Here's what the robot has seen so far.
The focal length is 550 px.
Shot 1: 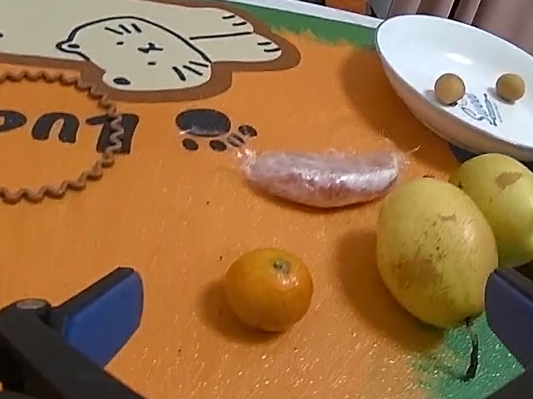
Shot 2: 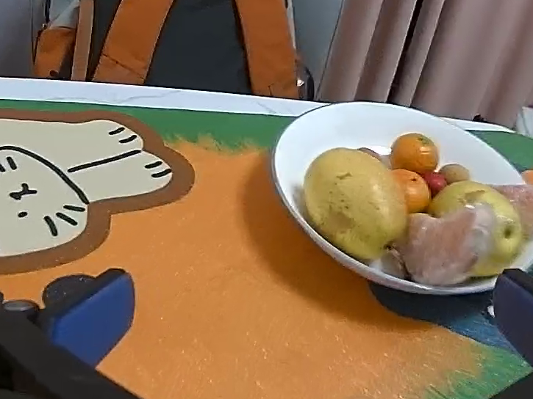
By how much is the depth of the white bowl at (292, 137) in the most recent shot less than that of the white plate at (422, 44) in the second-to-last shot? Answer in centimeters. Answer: 9.4 cm.
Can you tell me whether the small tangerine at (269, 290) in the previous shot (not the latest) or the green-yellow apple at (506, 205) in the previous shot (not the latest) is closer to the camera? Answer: The small tangerine.
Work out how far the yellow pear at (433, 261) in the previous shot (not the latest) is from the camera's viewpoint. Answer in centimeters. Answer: Approx. 24.6 cm.
